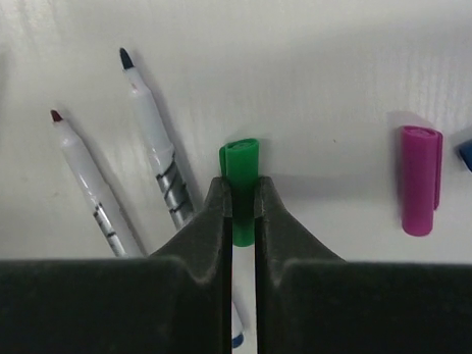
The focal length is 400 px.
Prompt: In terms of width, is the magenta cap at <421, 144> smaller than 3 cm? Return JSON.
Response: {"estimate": true}

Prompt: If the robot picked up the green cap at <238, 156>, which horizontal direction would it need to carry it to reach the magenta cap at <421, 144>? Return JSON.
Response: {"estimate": "right"}

